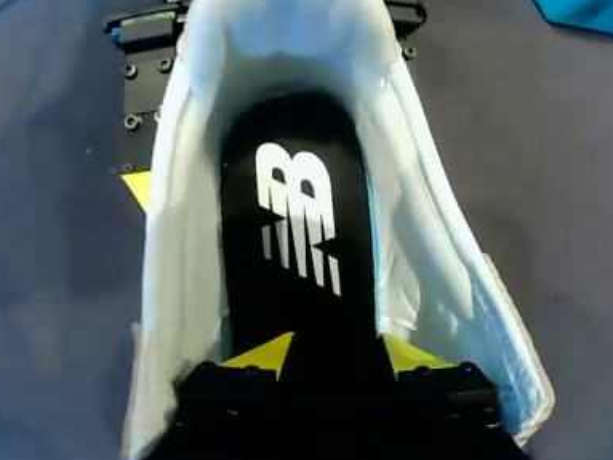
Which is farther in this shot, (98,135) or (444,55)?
(444,55)

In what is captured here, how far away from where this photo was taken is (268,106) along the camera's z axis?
0.415 ft

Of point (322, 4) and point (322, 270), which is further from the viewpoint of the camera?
point (322, 270)

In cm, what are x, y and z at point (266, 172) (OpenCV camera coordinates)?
(-1.5, -2.2, 12.7)

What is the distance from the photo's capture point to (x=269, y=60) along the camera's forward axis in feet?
0.286

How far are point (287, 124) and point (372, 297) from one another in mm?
74

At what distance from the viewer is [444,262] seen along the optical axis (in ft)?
0.275

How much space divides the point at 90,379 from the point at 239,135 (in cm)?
15.6

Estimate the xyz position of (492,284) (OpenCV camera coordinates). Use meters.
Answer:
(0.045, 0.014, 0.072)

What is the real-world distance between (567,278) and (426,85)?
0.525 feet

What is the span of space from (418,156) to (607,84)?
0.303 meters

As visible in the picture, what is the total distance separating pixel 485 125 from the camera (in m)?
0.180

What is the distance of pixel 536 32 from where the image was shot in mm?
196

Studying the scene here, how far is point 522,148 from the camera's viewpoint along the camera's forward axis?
0.596 feet

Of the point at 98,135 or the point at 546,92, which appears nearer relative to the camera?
the point at 98,135

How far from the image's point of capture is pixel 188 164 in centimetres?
8.2

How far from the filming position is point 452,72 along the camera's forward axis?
18.2 centimetres

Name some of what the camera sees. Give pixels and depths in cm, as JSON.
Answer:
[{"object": "black insole", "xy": [292, 218], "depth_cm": 12.6}, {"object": "white shoe", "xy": [181, 234], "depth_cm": 8.4}]
